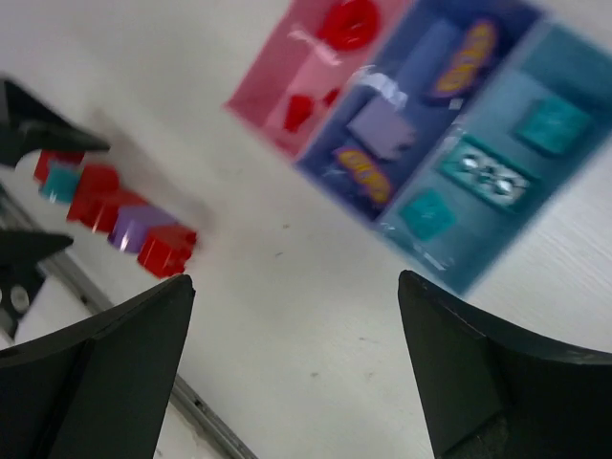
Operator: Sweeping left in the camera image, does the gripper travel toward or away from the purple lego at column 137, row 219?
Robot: Toward.
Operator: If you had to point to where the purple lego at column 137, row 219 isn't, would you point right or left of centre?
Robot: Right.
